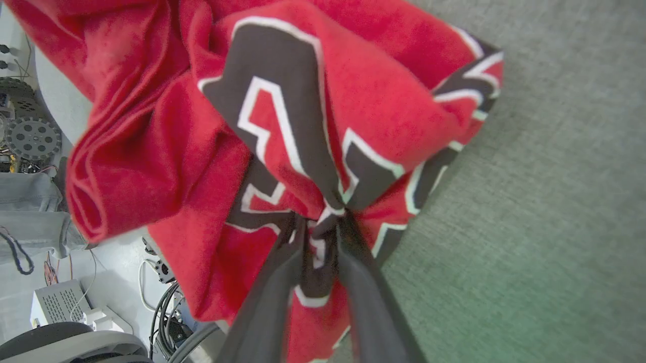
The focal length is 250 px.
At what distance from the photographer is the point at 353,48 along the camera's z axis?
65 mm

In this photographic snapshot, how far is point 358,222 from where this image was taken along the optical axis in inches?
3.39

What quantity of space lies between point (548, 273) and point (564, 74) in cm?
5.9

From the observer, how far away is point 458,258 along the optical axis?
85 millimetres

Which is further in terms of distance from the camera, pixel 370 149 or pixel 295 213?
pixel 295 213

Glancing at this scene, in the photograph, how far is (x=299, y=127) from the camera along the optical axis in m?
0.068

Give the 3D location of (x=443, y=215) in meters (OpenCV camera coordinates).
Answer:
(0.042, 0.012, 0.086)

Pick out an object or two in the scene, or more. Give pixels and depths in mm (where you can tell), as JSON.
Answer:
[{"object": "floor", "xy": [15, 296]}, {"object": "garment", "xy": [328, 101], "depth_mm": 70}]

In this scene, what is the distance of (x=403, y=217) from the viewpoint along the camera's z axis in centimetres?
8.5

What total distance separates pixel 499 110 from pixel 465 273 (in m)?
0.055

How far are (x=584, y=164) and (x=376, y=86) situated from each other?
6.3 centimetres

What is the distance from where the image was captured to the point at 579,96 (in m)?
0.066

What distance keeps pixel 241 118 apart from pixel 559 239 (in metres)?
0.101

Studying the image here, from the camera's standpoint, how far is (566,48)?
0.219ft

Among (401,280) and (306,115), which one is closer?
(306,115)

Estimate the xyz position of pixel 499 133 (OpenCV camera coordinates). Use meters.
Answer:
(0.055, -0.015, 0.076)

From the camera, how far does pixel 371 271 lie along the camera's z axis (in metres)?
0.066
